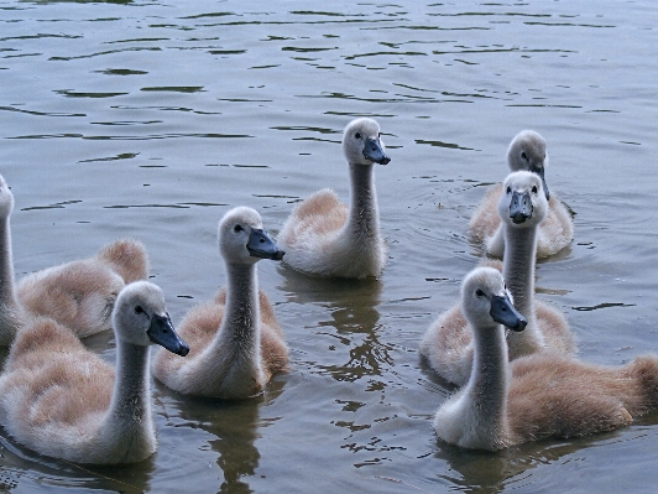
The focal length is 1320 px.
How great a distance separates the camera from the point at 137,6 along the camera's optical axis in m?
21.4

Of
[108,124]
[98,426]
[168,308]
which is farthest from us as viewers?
[108,124]

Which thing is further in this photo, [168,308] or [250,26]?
[250,26]

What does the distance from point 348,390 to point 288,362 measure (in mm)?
593

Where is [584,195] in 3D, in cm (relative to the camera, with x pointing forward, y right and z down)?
(1314, 254, -52)

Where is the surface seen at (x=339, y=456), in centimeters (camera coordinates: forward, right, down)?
(797, 6, 126)

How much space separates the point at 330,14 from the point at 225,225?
13016 millimetres

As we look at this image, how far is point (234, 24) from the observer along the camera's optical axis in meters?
20.4

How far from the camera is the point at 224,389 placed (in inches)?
343

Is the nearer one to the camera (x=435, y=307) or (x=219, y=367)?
(x=219, y=367)

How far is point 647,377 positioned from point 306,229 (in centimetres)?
389

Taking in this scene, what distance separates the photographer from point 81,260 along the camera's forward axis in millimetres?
10350

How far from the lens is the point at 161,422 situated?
8.39 meters

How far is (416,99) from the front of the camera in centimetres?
1666

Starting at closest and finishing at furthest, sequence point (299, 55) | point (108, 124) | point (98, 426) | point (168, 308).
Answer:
point (98, 426) → point (168, 308) → point (108, 124) → point (299, 55)

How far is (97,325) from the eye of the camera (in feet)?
32.7

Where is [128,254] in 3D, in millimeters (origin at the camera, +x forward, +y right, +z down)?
(10461, -1597, 59)

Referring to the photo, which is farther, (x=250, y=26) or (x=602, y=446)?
(x=250, y=26)

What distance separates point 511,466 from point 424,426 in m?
0.73

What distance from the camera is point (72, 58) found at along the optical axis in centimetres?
1816

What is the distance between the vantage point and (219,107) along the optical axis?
16.2m

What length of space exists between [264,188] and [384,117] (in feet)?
10.2

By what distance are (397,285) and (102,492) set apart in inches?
161
